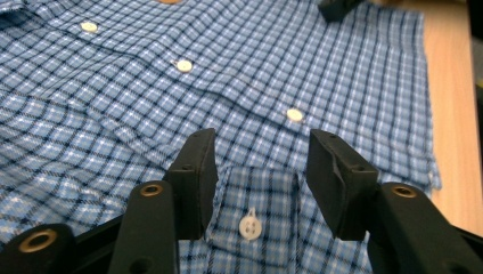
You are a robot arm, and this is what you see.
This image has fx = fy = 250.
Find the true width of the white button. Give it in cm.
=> 1.0cm.
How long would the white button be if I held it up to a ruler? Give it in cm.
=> 1.5cm.
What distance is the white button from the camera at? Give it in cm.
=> 11.5cm.
